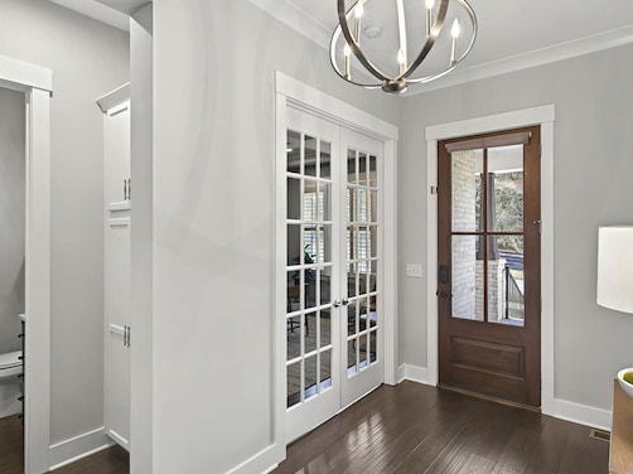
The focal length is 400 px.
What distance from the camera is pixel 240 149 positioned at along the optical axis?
2212 millimetres

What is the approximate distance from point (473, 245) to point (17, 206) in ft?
13.5

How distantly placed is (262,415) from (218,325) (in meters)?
0.66

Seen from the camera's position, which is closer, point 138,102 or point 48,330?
point 138,102

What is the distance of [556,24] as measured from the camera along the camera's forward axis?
261 cm

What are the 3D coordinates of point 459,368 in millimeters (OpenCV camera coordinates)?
(1262, 1157, 3420)

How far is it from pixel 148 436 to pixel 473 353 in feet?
8.55

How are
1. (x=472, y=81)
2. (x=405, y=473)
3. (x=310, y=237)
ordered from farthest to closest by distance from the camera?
1. (x=472, y=81)
2. (x=310, y=237)
3. (x=405, y=473)

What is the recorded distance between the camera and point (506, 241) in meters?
3.18

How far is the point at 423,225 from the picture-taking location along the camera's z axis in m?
3.61

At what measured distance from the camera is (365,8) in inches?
95.8

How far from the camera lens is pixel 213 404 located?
2.05m

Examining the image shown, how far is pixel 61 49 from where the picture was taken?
99.9 inches

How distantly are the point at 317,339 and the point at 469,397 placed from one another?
1.48m

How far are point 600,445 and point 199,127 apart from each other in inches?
122

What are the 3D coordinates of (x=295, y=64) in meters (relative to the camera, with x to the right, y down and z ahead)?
(-0.13, -1.11, 2.58)

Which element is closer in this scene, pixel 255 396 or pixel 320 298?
pixel 255 396

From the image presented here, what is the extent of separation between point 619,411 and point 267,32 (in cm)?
262

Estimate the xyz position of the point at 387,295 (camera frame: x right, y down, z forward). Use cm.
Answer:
(66, 53, 358)

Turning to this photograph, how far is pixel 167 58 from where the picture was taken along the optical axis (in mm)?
1873

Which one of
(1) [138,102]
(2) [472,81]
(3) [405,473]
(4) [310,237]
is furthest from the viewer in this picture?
(2) [472,81]

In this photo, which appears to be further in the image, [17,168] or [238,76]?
[17,168]

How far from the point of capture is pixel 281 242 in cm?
246
